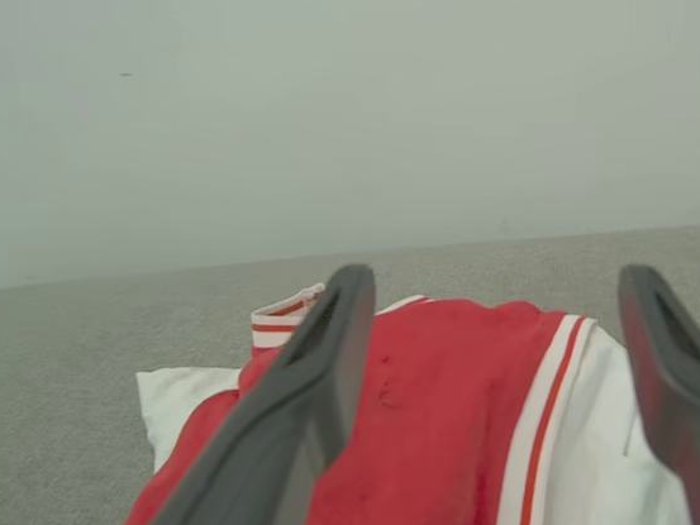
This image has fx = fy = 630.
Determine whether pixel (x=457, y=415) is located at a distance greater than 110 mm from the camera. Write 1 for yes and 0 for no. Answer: 1
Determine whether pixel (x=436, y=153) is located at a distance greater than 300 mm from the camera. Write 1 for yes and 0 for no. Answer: 1
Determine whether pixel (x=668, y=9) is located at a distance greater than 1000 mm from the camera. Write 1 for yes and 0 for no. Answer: 0
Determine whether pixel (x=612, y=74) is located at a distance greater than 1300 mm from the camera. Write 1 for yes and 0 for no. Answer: 0
